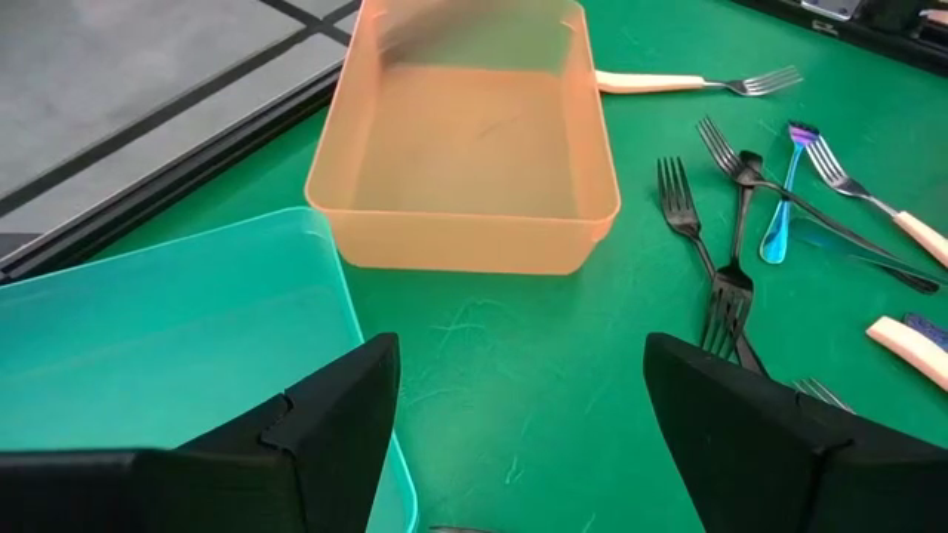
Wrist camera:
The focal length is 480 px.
> What lateral offset do the fingertips have to make up to be aligned with the cream-handled fork at (831, 171), in centimeters?
Right by 28.3 centimetres.
> Robot, how far forward along the gripper's pointing direction is the dark fork at (679, 209) from your fingertips, in centimeters?
26.2 centimetres.
> Quick check: fingertips to the cream-handled fork at (831, 171), along the approach axis, how far, in centimeters?
30.5 centimetres.
> If the gripper were to line up with the dark fork at (679, 209), would it shift left or right?
Right.
